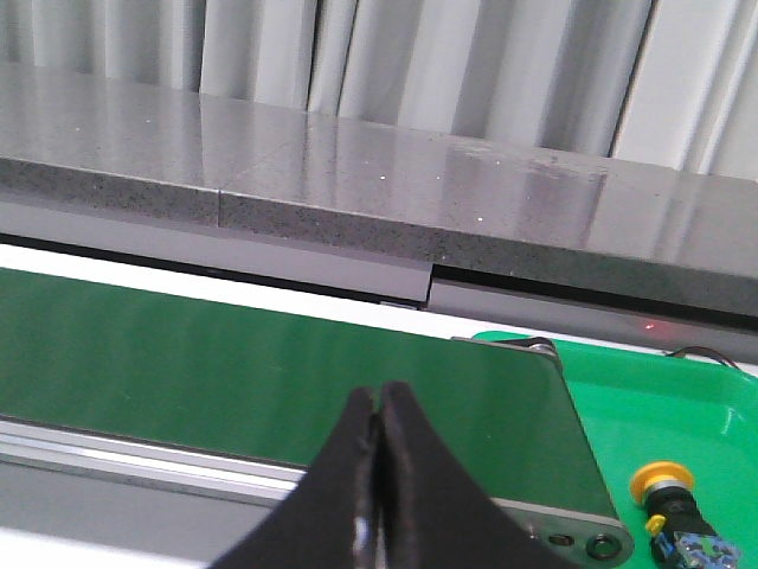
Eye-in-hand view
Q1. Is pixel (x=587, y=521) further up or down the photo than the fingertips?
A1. Down

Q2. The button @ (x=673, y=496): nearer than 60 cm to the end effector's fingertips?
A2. Yep

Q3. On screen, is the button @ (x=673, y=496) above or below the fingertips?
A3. Below

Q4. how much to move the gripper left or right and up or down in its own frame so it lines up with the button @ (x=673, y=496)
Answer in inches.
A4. Right: 6.8 in and down: 6.9 in

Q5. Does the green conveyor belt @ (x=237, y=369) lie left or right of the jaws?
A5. Left

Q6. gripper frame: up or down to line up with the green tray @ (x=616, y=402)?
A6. Down

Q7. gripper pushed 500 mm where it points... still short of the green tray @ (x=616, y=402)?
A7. Nope

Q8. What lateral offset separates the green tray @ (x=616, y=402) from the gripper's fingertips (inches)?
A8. Right: 7.7 in

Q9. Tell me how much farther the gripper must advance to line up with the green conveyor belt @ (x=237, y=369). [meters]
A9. 0.204 m

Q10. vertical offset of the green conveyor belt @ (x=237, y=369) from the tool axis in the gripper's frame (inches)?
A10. Down: 4.1 in

